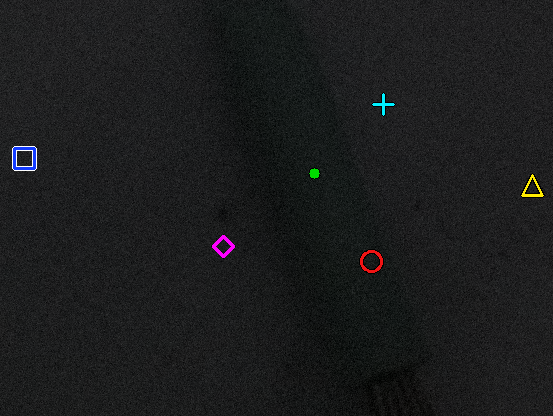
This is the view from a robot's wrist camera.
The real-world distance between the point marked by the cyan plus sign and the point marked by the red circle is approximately 5.5 centimeters.
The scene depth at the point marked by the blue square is 22.9 centimeters.
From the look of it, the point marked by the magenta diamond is 22.2 centimeters from the camera.
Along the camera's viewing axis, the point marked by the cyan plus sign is 23.1 centimeters out.
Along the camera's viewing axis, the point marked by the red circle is 19.6 centimeters out.
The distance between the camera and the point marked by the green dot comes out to 20.4 centimeters.
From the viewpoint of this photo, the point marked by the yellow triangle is 22.5 centimeters away.
